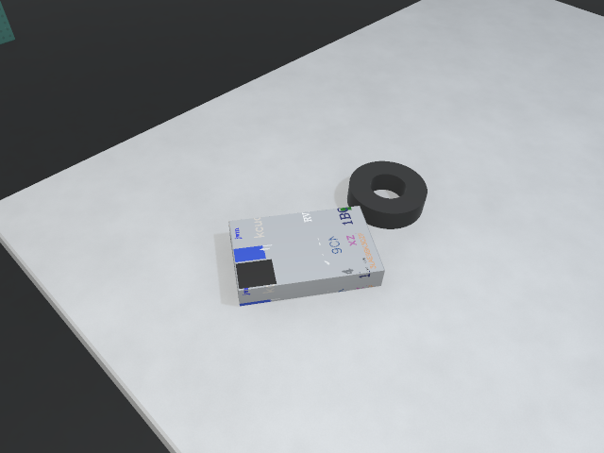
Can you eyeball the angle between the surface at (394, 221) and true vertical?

0 deg

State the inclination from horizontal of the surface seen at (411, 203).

1 deg

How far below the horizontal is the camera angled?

47 deg

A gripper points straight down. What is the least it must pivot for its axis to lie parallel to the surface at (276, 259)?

90 deg

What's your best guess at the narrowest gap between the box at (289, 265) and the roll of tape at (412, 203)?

0.4 cm

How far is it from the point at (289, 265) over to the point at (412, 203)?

12.7 cm

